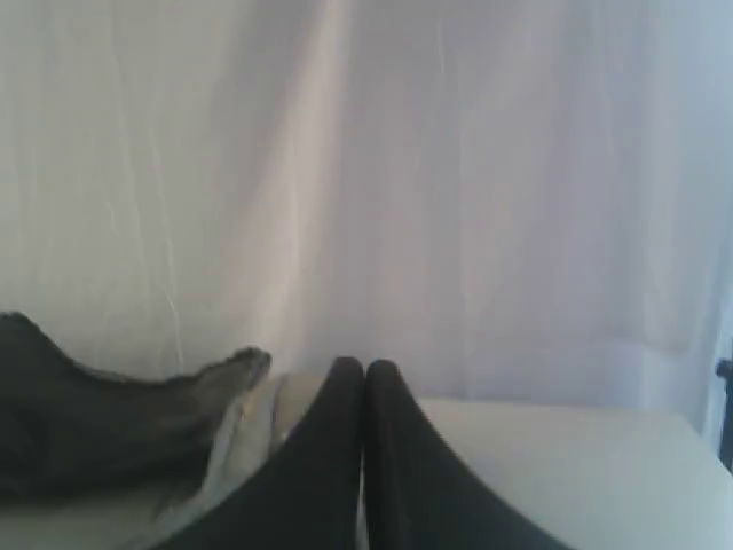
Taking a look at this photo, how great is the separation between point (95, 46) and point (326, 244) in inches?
18.33

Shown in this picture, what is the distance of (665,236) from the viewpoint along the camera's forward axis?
2.411ft

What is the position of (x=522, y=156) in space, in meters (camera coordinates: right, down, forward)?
(0.209, -0.126, 0.751)

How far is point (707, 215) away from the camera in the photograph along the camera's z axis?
2.360 ft

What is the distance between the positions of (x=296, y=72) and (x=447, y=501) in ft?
2.630

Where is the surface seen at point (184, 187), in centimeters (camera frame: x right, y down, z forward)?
(-28.2, -10.0, 88.7)

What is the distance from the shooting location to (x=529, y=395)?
80.3 centimetres

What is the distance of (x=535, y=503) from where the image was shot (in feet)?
1.736

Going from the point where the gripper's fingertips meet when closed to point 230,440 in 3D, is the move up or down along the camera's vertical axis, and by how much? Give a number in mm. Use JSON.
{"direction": "down", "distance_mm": 84}

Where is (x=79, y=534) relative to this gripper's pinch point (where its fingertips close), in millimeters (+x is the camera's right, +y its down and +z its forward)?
(-208, 175, 296)

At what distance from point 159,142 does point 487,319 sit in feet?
1.851

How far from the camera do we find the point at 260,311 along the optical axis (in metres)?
0.886

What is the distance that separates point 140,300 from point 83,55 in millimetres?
391

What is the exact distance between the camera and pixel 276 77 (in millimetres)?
821

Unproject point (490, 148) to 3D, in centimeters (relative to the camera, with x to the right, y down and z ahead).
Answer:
(16.9, -13.8, 75.8)

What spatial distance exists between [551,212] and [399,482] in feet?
2.391

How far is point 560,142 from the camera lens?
29.11 inches

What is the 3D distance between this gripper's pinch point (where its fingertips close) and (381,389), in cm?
2.1

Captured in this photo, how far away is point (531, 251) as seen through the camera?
0.769 metres

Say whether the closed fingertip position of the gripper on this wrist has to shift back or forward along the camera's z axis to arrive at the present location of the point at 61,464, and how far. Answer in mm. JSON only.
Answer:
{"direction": "forward", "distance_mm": 370}

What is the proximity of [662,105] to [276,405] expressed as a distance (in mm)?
608

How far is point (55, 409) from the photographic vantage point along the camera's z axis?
0.566 meters
